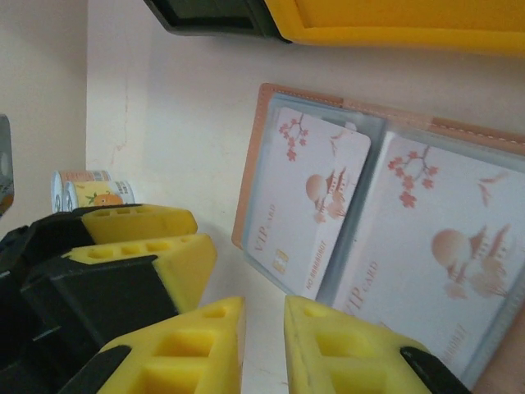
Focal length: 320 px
The displacement from the fingertips to the blossom-printed credit card at pixel (x=310, y=166) in the end-effector frame is 0.02 metres to the right, 0.02 metres up and 0.07 metres forward.
